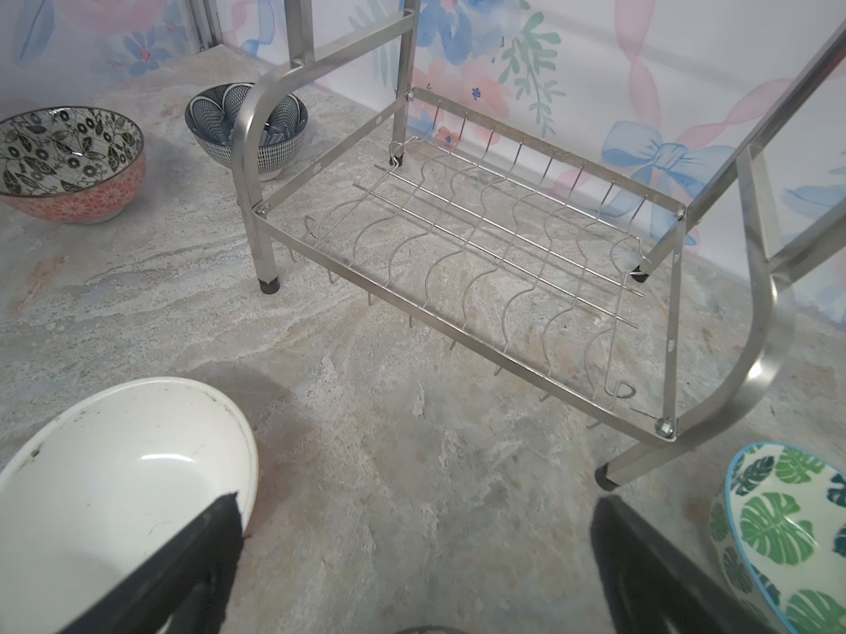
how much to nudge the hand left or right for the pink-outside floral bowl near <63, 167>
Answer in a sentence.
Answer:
The arm's lateral step to align the jaws with the pink-outside floral bowl near <63, 167> is 32.6 cm to the left.
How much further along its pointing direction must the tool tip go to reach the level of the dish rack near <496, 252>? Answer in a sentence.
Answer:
To be level with the dish rack near <496, 252>, the gripper must still advance 31.8 cm.
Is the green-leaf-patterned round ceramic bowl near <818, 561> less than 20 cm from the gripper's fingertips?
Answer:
No.
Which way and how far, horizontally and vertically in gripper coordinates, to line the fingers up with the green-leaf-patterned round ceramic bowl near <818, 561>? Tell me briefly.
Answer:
You'd move 27.6 cm to the right and 17.2 cm down.
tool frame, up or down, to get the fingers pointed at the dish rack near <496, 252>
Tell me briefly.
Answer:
Move down.
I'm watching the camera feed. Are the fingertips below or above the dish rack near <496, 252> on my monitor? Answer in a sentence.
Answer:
In the frame, the fingertips are below the dish rack near <496, 252>.
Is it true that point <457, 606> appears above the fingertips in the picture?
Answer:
No.
